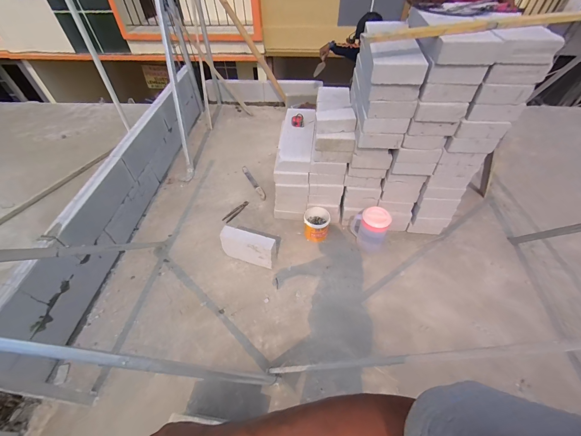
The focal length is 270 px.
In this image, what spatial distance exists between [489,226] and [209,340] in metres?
1.84

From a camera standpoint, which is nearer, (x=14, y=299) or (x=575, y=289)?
(x=14, y=299)

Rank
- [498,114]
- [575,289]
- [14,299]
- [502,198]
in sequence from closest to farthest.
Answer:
[14,299] → [498,114] → [575,289] → [502,198]

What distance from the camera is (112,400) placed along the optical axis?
3.958 ft

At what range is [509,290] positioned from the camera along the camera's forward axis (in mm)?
1446

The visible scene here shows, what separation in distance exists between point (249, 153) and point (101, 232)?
1297mm

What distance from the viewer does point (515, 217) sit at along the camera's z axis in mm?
1833

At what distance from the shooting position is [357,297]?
57.72 inches

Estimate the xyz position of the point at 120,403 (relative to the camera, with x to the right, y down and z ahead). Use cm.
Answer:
(-77.7, 85.0, 121.6)

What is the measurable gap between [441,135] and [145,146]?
1.84 metres

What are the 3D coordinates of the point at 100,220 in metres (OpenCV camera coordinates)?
(-1.044, 0.016, 1.461)

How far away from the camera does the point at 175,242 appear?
5.554 feet

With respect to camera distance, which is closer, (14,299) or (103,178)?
(14,299)

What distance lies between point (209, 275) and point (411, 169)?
1250mm

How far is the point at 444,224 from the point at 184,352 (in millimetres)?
1629

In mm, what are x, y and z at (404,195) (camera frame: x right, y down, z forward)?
(664, -132, 1551)

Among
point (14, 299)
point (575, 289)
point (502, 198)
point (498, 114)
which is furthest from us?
point (502, 198)

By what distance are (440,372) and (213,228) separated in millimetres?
1465

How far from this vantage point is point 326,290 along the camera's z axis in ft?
4.83

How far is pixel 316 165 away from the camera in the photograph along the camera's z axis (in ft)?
4.91

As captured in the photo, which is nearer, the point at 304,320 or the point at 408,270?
the point at 304,320

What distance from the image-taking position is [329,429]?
0.894ft

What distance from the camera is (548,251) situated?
1.64 m
